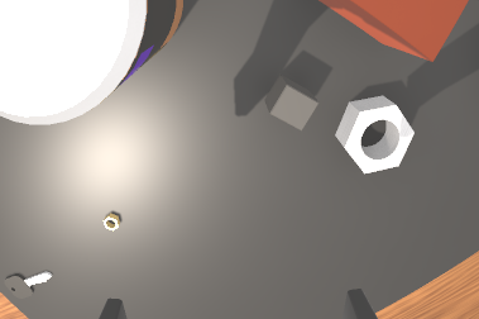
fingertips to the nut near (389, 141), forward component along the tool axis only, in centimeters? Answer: 10.3 centimeters along the approach axis.
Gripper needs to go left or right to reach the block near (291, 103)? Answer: The block near (291, 103)? right.
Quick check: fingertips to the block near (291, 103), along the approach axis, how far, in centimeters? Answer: Roughly 8.5 centimeters.
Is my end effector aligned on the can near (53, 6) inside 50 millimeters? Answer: No.
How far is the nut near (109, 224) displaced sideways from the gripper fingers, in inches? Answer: 3.2 inches left to line up with the nut near (109, 224).
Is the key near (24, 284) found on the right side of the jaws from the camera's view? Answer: No.
